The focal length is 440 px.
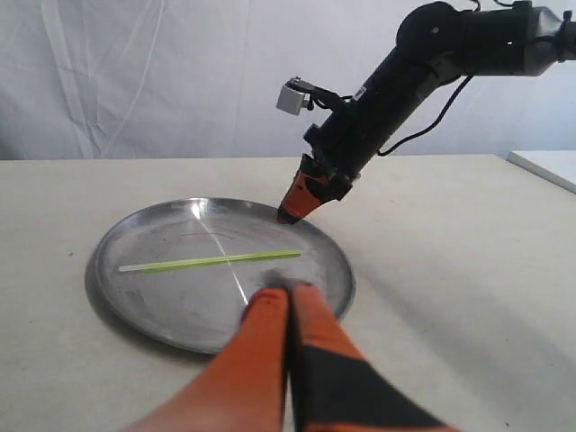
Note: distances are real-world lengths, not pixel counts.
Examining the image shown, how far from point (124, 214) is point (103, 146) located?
11.91 inches

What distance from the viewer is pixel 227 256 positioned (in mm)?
492

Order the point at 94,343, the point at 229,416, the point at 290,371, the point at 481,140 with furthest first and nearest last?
1. the point at 481,140
2. the point at 94,343
3. the point at 290,371
4. the point at 229,416

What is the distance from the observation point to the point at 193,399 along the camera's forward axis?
0.216 ft

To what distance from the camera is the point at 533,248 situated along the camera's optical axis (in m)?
0.642

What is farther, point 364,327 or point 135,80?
point 135,80

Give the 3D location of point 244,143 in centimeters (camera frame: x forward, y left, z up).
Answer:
(88.3, 8.4, 10.5)

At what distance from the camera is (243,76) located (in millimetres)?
818

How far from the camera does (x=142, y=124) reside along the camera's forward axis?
79.3 centimetres

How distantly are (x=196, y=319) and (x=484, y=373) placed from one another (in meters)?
0.264

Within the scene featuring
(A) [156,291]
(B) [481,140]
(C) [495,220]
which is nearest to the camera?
(A) [156,291]

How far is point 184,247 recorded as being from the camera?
0.492 metres

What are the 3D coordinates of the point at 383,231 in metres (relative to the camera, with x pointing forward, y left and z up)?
(0.611, -0.134, -0.049)

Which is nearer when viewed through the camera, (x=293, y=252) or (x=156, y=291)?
(x=156, y=291)

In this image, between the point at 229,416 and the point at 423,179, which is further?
the point at 423,179

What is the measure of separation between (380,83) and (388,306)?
22.8 cm

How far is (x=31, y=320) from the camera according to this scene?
367 mm

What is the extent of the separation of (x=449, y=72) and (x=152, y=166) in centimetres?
43.8

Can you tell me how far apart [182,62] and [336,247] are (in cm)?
45.0

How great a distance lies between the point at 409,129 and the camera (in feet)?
3.329

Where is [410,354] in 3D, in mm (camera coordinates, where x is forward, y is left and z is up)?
(409, -114, -145)

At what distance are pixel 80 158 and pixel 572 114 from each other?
120.1 cm

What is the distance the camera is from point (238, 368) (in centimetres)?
7.6
